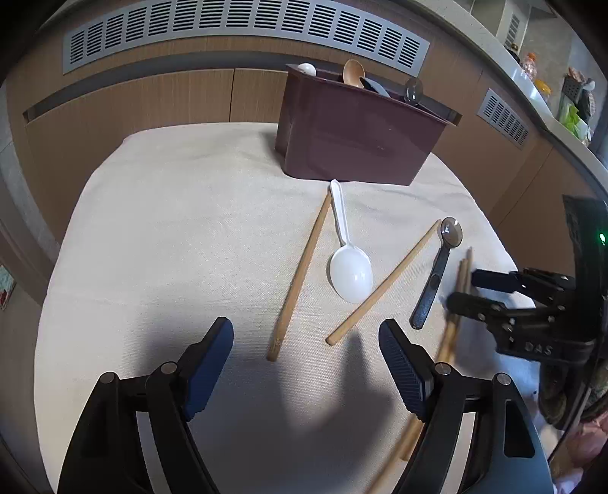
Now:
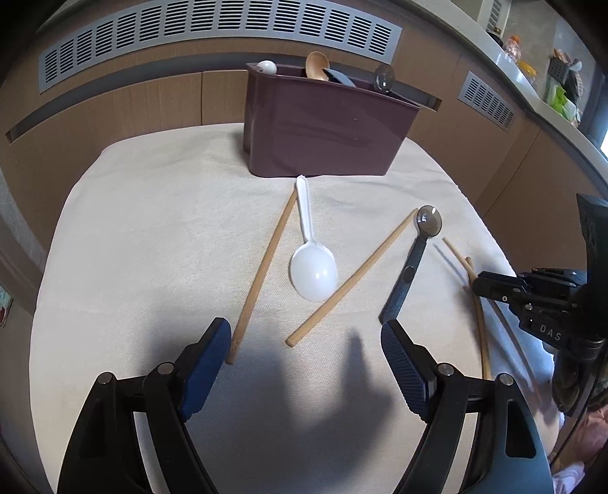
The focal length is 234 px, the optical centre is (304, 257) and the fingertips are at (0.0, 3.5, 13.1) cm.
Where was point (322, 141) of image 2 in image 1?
[356, 148]
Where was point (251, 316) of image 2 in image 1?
[293, 314]
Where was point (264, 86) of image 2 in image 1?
[308, 89]
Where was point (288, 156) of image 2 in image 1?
[322, 160]
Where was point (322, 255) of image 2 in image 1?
[360, 259]
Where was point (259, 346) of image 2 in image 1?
[299, 344]
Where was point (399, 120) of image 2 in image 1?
[428, 133]
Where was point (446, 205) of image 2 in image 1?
[464, 218]
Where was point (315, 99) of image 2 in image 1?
[356, 106]
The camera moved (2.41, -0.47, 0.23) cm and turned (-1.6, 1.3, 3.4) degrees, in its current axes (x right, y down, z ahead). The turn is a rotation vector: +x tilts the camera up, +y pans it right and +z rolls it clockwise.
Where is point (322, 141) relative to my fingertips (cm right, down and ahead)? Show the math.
Match in image 1: (356, 148)
Lens distortion: too large to triangulate
Depth by eye ≈ 20.9 cm
Right of the camera ≈ 1.7 cm
Down from the camera ≈ -11.3 cm
From the fingertips = (right, down, depth) - fingertips = (1.7, -11.3, 20.9) - (0.0, 3.5, 13.1) = (1.7, -14.8, 7.8) cm
If I closed now, would that point be between the fingertips? no
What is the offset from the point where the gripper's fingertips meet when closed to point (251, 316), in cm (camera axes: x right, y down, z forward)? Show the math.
Match in image 1: (293, 314)
Lens distortion: small
Corrected for the turn = (293, 314) rotated by (1.6, -1.3, -3.4) degrees = (291, 308)
Shift in x = 291 - 251 = 40 px
Pixels from centre = 291 - 304 = -13 px
Depth = (focal length * move right - pixels from centre * move ahead) / shift = (234 * 2.41 - (-13) * 0.23) / 40 = (563.94 - (-2.99)) / 40 = 566.93 / 40 = 14.2 cm
Right of the camera ≈ -3.4 cm
Down from the camera ≈ 3.8 cm
From the fingertips = (right, down, depth) - fingertips = (-3.4, 3.8, 14.2) - (0.0, 3.5, 13.1) = (-3.4, 0.3, 1.1) cm
If I closed now, would that point be between the fingertips? maybe
